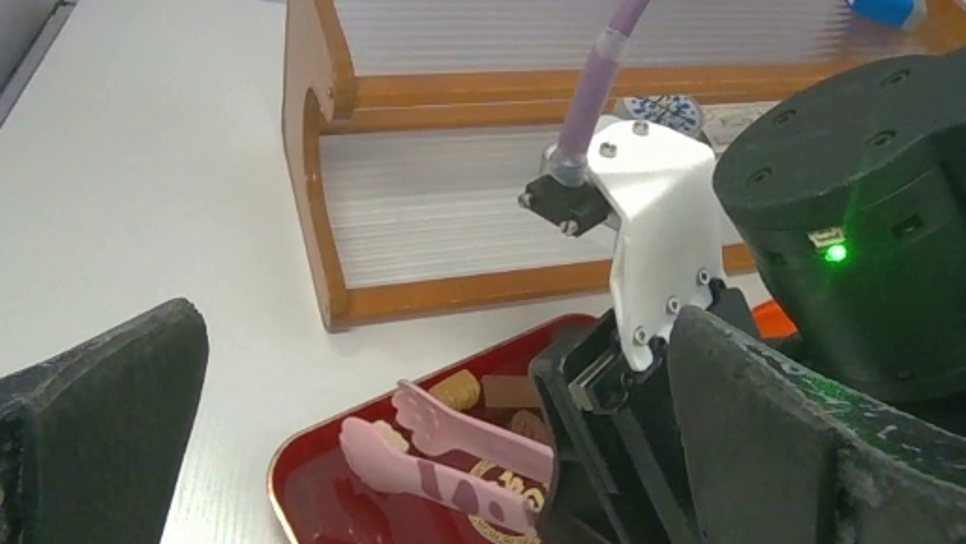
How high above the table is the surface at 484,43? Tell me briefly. It's 5.6 inches up.
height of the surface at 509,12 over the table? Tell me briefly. Its height is 5.7 inches.
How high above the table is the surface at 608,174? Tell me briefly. Its height is 10.5 inches.
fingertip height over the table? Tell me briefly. The drop is 12.1 inches.
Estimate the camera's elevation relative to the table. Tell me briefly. It's 16.9 inches up.
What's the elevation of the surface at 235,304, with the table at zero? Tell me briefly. Its height is 0.0 inches.
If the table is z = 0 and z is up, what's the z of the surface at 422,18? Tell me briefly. It's 5.7 inches up.
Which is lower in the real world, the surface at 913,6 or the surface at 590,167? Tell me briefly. It's the surface at 913,6.
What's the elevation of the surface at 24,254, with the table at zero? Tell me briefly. It's 0.0 inches up.
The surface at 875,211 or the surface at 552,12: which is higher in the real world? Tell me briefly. The surface at 875,211 is higher.
